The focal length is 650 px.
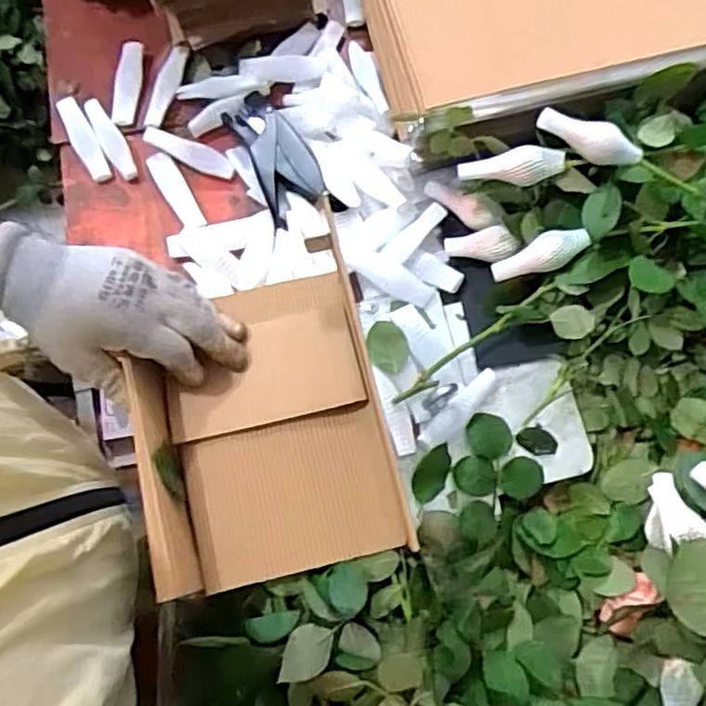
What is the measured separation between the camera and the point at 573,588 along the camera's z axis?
532mm

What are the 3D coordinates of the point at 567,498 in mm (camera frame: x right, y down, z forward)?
(183, 125, 555)

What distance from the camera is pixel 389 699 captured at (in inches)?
16.34

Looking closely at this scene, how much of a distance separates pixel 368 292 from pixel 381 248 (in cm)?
4.1

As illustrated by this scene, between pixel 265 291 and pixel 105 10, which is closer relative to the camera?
pixel 265 291

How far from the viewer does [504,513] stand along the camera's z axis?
54.9 centimetres

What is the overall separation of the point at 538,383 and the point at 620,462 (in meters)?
0.097

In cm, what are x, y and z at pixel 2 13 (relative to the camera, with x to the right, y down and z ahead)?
(-58.4, -56.5, 107.7)

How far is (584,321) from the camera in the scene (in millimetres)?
531

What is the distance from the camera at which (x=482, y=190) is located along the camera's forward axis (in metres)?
0.578

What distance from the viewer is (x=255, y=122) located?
0.655 metres

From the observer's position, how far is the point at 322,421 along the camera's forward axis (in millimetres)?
463

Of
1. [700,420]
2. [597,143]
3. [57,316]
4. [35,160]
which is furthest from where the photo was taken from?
[35,160]

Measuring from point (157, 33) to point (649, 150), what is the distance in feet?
1.665

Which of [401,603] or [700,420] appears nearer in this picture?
[401,603]

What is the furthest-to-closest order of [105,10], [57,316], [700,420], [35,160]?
1. [35,160]
2. [105,10]
3. [700,420]
4. [57,316]

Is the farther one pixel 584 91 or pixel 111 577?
pixel 584 91

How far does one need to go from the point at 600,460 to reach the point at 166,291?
0.392m

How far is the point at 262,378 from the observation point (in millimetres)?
470

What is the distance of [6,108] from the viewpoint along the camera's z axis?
3.660 feet

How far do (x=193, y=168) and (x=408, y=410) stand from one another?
0.332 meters

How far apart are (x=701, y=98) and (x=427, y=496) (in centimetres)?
42.6

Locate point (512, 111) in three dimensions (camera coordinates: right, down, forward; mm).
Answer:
(132, -200, 536)
